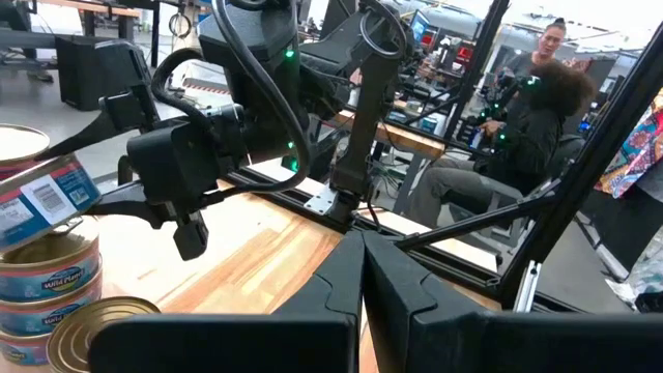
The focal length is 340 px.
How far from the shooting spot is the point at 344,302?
0.06m

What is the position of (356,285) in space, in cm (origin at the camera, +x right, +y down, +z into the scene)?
(0.5, 2.0, 6.9)

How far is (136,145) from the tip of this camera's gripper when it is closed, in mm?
188

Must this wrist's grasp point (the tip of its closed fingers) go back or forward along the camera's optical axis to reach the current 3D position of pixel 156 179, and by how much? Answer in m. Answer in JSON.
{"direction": "forward", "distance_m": 0.121}

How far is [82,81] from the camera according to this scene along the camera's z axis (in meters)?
3.02

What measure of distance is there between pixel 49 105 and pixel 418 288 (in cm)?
406.4

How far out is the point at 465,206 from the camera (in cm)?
176.8

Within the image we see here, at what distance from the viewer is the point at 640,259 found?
293.6 cm

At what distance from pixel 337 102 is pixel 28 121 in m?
3.46

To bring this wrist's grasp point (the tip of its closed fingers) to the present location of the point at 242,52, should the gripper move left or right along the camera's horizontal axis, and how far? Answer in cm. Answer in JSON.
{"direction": "left", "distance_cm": 6.8}

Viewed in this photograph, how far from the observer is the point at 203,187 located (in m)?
0.25

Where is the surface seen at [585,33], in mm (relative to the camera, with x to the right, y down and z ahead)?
(2803, -1729, 3684)

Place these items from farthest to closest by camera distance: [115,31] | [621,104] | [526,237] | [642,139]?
[115,31] > [642,139] > [526,237] > [621,104]

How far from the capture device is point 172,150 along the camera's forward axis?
22.4 centimetres

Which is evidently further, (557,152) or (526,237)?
(557,152)

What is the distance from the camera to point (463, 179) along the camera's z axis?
5.701 ft

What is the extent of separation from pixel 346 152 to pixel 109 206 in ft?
1.46

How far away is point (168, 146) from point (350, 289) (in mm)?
199

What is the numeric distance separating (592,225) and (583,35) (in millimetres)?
2107

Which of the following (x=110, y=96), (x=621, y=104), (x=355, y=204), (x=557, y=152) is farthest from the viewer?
(x=557, y=152)

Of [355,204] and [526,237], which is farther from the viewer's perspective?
[355,204]

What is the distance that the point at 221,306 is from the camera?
0.48 m

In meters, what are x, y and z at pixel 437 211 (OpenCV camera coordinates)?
(0.572, 0.124, 1.845)

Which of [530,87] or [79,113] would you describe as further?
[79,113]

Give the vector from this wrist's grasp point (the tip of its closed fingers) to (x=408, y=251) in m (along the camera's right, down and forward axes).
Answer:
(0.151, 0.113, 0.609)

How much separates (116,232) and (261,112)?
0.45 metres

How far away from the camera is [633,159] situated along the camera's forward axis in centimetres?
332.7
